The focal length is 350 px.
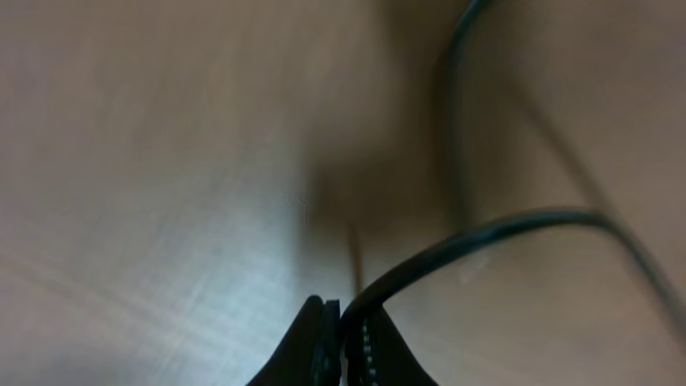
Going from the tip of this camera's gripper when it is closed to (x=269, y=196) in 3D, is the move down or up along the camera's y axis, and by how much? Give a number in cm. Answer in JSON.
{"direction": "up", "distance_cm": 3.2}

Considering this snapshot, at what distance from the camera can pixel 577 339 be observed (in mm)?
148

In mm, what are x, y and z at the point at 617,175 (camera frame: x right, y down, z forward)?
(117, -8, 148)

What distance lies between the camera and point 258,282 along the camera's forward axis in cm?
14.3

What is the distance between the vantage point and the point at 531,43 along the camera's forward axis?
0.478 ft

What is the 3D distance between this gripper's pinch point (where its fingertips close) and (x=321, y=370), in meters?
0.024

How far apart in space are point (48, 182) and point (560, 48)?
219 mm

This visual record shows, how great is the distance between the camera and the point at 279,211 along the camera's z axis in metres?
0.143

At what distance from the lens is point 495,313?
147 mm

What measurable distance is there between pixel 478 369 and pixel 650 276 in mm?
85

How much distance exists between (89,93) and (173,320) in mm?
98

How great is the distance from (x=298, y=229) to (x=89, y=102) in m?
0.099

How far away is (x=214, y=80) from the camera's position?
141mm

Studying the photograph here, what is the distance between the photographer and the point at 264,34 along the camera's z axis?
142 millimetres

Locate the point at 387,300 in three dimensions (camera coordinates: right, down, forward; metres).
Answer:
(0.018, 0.045, 0.146)

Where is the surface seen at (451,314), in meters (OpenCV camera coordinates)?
(0.045, 0.051, 0.146)

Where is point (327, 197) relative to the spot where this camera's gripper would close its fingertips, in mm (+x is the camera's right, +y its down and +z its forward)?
(-7, -32, 49)

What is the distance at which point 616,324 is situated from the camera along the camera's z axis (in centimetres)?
14.9

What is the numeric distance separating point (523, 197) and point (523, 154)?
0.018 meters

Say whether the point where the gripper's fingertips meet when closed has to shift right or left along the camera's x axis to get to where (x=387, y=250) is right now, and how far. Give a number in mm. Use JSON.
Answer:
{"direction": "right", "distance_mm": 18}

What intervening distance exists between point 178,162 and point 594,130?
175 millimetres

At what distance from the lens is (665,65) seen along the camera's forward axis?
0.485ft
